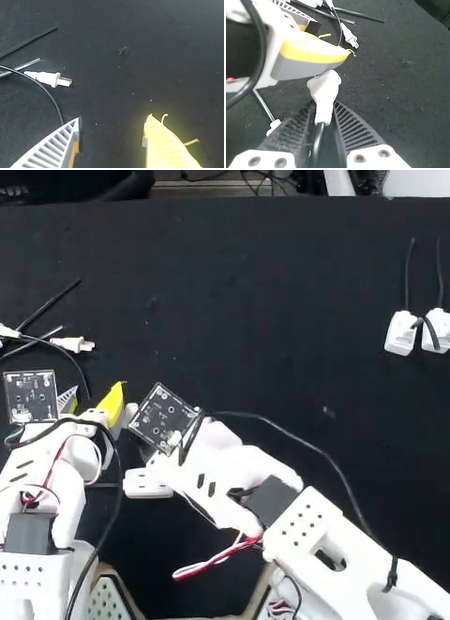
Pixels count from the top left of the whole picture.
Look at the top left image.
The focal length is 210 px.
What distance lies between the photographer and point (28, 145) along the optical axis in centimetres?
20.3

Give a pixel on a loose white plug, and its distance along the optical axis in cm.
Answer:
(50, 78), 23.6 cm

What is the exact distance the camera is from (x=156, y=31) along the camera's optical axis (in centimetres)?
34.5

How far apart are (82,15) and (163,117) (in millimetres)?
202

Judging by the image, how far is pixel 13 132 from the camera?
0.208 meters

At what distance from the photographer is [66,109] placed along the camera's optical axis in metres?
0.234

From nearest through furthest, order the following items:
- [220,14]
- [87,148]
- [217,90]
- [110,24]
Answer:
[87,148] → [217,90] → [110,24] → [220,14]

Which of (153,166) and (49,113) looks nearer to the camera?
(153,166)

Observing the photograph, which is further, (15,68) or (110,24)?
(110,24)

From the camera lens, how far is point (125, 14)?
358mm

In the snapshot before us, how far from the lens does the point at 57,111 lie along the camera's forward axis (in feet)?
0.755

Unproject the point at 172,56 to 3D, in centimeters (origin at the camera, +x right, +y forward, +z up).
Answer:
(8.8, 31.6, 3.9)

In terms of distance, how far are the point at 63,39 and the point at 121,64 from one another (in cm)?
8.8

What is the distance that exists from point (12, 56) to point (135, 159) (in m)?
0.191

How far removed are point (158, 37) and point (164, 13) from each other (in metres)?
0.067

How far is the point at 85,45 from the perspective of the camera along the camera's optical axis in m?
0.299

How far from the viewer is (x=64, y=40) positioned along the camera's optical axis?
298 millimetres

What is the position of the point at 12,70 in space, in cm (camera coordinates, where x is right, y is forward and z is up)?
(-11.0, 23.2, 1.5)
